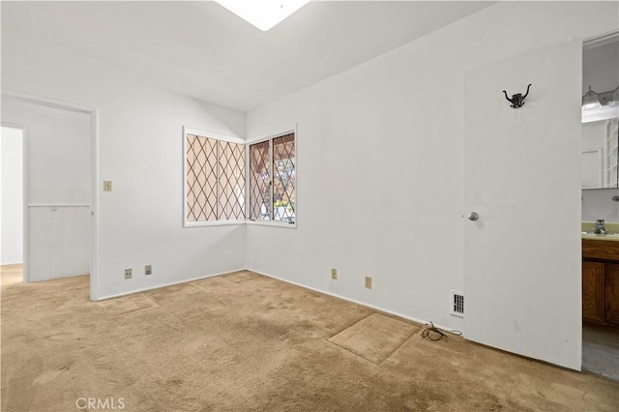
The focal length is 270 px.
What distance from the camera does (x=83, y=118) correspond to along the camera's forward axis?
3.97 m

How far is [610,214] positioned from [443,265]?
1740 millimetres

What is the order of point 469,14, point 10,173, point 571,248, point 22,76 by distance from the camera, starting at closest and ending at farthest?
point 571,248 < point 469,14 < point 22,76 < point 10,173

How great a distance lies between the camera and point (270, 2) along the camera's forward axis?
171 cm

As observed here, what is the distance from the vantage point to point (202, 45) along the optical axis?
240cm

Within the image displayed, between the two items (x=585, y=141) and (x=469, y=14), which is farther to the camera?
(x=585, y=141)

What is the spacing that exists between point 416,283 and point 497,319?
2.00 ft

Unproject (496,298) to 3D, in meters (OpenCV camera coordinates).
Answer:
(1.31, 0.65, 1.86)

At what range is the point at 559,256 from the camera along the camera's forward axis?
1656 millimetres

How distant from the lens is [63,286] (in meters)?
3.31

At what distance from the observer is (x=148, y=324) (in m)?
2.25

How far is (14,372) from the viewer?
5.18ft

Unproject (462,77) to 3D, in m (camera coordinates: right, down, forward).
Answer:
(1.18, -0.99, 2.05)

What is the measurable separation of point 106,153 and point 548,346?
13.6 feet

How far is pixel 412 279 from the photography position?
2346 mm

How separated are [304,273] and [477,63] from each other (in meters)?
2.65

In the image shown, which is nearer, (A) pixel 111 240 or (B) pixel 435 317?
(B) pixel 435 317

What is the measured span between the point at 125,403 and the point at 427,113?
2.77 meters

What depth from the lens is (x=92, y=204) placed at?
9.21 ft

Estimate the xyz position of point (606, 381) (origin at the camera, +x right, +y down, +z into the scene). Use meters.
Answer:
(1.70, 1.01, 1.52)

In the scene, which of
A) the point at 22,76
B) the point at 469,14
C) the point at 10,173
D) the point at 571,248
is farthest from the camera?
the point at 10,173

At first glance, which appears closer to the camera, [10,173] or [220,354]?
[220,354]

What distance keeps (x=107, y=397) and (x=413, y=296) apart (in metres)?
2.20
